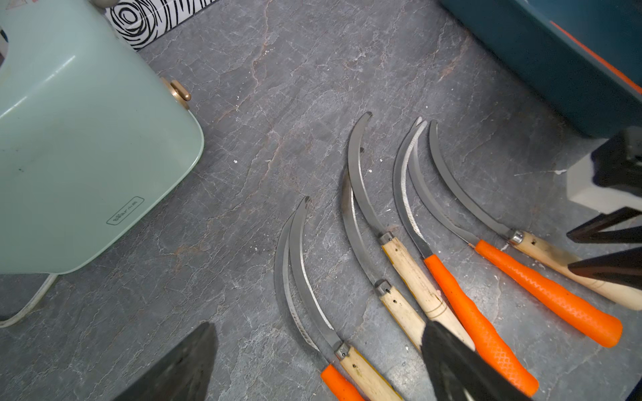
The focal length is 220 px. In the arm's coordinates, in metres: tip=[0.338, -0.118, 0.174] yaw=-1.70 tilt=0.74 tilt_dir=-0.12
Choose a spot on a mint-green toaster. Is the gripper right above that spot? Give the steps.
Mint-green toaster: at (101, 141)
Spot straight below the gripper: (321, 290)
Gap right in the picture: about -0.175 m
Gap up in the picture: about 0.117 m
Picture right, in the arm's axes = (cos(yaw), sin(yaw)) = (cos(-1.70), sin(-1.70)) = (-0.129, -0.992)
Picture up, in the arm's axes = (-sin(yaw), cos(yaw)) = (0.992, -0.129)
Move = gap right * picture right + gap up * picture up = -0.175 * (-0.129, -0.992) + 0.117 * (0.992, -0.129) = (0.139, 0.159) m
New position = tip + move = (0.338, -0.118) + (0.139, 0.159) = (0.477, 0.041) m
Distance to move = sqrt(0.139^2 + 0.159^2) = 0.211 m
Lined up (within 0.02 m)? 0.211 >= 0.02, so no
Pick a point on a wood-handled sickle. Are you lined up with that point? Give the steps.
Wood-handled sickle: at (531, 245)
Spot straight below the gripper: (321, 290)
Gap right in the picture: about 0.233 m
Gap up in the picture: about 0.043 m
Picture right, in the arm's axes = (cos(yaw), sin(yaw)) = (cos(-1.70), sin(-1.70)) = (-0.129, -0.992)
Picture up, in the arm's axes = (-sin(yaw), cos(yaw)) = (0.992, -0.129)
Move = gap right * picture right + gap up * picture up = 0.233 * (-0.129, -0.992) + 0.043 * (0.992, -0.129) = (0.013, -0.237) m
New position = tip + move = (0.338, -0.118) + (0.013, -0.237) = (0.351, -0.355) m
Distance to move = sqrt(0.013^2 + (-0.237)^2) = 0.237 m
Lined up (within 0.02 m)? 0.237 >= 0.02, so no
